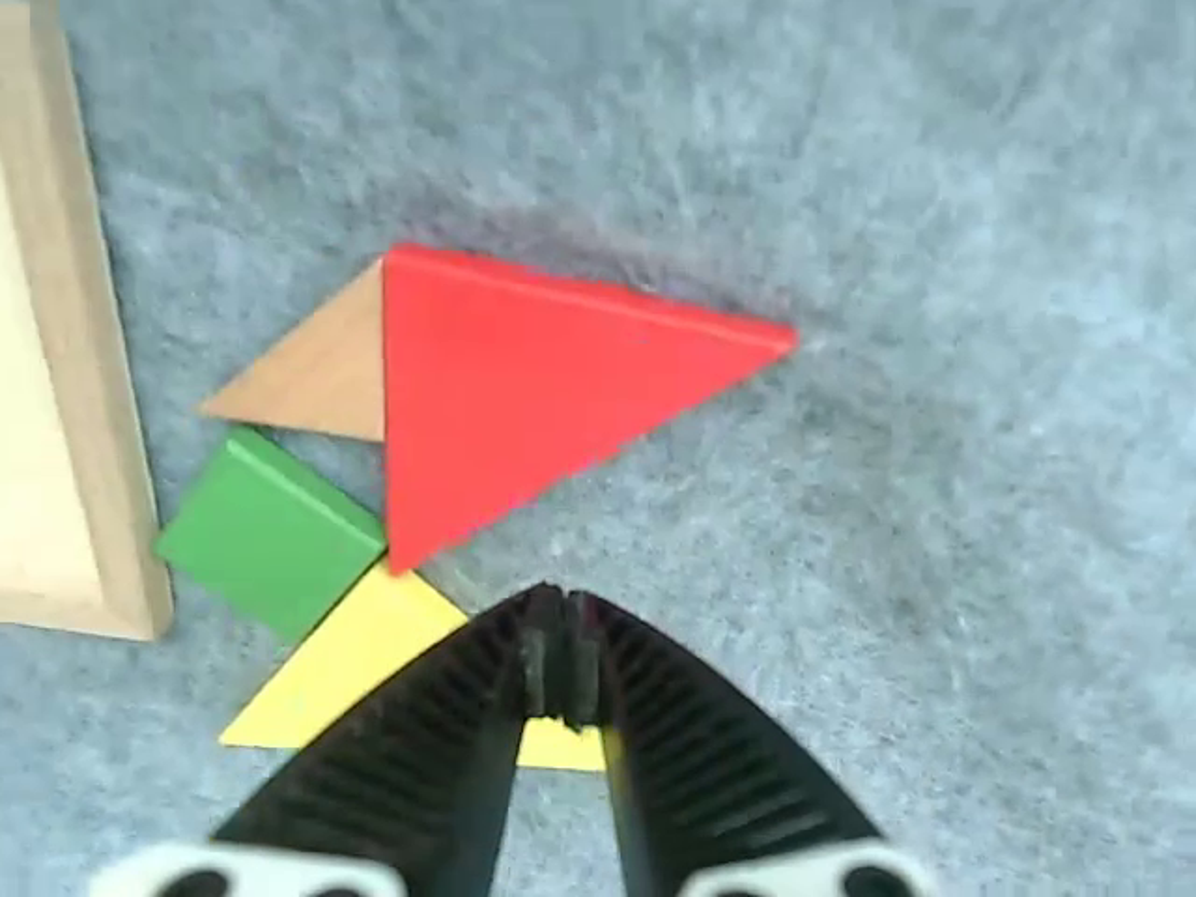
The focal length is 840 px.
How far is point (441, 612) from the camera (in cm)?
18.2
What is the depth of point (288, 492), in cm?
16.6
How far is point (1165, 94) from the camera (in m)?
0.129
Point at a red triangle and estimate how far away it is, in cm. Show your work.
Position in the image: (541, 384)
Endpoints: (484, 257), (599, 460)
Size in the image = √((599 − 484)² + (460 − 257)²) = 233 px
Physical size ≈ 4.2 cm
Depth = focal length × physical size ÷ size in the image = 840 × 4.2 ÷ 233 = 15.1 cm
